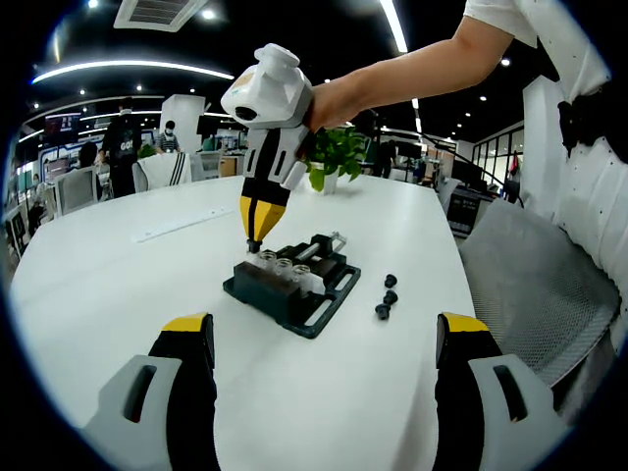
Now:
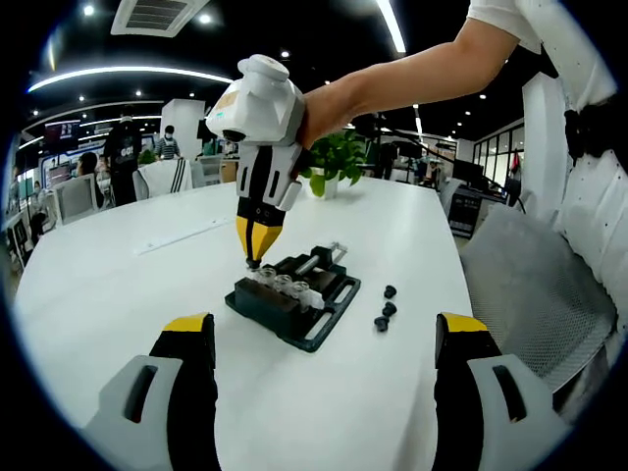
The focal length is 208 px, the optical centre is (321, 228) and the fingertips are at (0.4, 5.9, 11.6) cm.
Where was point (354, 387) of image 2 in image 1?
[356, 374]
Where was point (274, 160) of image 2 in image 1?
[281, 141]
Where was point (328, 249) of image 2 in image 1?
[328, 238]
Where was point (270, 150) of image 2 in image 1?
[278, 132]
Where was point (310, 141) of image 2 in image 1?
[316, 125]
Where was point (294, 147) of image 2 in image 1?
[301, 128]
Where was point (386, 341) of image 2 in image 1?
[387, 329]
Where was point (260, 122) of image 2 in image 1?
[271, 100]
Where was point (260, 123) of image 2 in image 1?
[271, 101]
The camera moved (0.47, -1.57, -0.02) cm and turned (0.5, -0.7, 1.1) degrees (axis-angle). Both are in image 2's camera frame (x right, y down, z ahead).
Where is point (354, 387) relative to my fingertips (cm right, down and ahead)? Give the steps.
Same point in image 1: (356, 374)
Lens distortion: too large to triangulate
Estimated depth ≈ 14.7 cm
Right of the camera ≈ 3.0 cm
Down from the camera ≈ 14.4 cm
From the fingertips = (right, down, depth) − fingertips = (3.0, 14.4, 14.7) − (0.4, 5.9, 11.6) = (2.6, 8.5, 3.1) cm
Between the fingers? no
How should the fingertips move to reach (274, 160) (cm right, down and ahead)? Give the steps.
Same point in image 1: (281, 141)
Lens distortion: too large to triangulate
Estimated depth ≈ 19.4 cm
Right of the camera ≈ -4.7 cm
Down from the camera ≈ -6.7 cm
From the fingertips = (right, down, depth) − fingertips = (-4.7, -6.7, 19.4) − (0.4, 5.9, 11.6) = (-5.1, -12.6, 7.8) cm
Between the fingers? no
